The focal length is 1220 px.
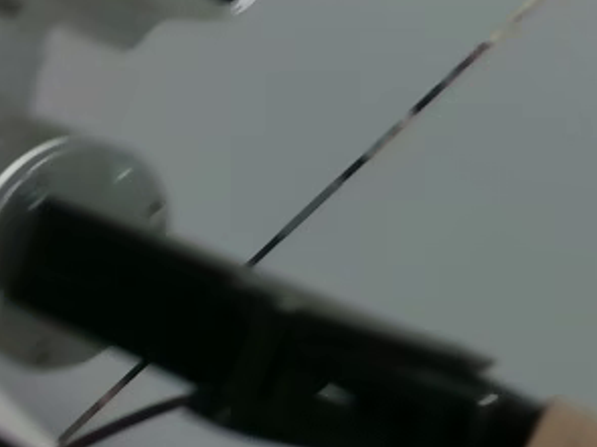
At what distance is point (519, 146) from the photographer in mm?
682

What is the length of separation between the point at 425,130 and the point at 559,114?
0.249 ft

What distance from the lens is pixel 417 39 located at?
0.684 metres

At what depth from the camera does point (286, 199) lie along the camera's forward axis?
27.77 inches

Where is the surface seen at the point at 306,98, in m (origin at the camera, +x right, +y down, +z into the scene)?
(0.005, -0.071, 0.697)

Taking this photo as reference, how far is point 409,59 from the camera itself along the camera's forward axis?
0.686m

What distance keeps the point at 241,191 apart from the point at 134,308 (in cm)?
35.7

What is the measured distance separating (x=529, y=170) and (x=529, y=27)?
0.080m

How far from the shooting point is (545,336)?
2.269 feet

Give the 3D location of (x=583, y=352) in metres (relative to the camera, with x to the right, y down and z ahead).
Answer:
(0.163, 0.074, 0.689)

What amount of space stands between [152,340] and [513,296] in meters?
0.378

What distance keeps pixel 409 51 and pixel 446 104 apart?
36 millimetres

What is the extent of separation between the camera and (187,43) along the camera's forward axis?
2.307 feet

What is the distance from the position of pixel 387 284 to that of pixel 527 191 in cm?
9.6

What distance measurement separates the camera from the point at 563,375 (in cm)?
69.2

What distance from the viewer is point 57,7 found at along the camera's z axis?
0.421 meters

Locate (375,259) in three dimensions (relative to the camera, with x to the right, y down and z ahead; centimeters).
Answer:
(4.4, 2.1, 70.2)

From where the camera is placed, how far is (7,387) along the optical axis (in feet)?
2.427
